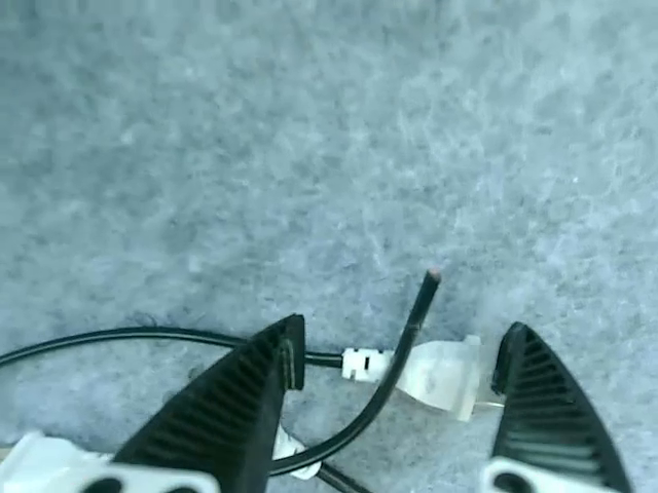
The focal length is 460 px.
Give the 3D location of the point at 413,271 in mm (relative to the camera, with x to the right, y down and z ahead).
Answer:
(20, 7, 128)

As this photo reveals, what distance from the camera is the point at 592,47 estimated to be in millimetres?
103

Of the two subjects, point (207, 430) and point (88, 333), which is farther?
point (88, 333)

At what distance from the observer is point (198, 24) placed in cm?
10.3

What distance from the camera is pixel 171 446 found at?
83 millimetres

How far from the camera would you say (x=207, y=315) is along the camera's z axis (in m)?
0.14

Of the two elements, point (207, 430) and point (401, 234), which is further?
point (401, 234)

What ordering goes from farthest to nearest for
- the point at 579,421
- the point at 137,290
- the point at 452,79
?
1. the point at 137,290
2. the point at 452,79
3. the point at 579,421

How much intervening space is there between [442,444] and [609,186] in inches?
3.80

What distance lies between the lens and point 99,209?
0.12 meters

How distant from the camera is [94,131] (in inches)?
4.47

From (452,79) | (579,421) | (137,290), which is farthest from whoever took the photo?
(137,290)

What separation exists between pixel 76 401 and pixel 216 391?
0.08 metres

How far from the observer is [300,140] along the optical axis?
4.46 inches

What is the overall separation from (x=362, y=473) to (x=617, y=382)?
89 mm

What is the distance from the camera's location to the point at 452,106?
109 mm

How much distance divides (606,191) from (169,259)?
11.6cm

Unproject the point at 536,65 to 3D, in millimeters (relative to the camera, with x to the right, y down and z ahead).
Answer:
(44, -41, 105)

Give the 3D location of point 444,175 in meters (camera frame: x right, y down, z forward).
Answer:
(0.026, -0.018, 0.116)

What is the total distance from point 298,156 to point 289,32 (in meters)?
0.03

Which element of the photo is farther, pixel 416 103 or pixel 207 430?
pixel 416 103

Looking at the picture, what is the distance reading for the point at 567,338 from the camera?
0.450 ft

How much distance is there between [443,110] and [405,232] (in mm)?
32
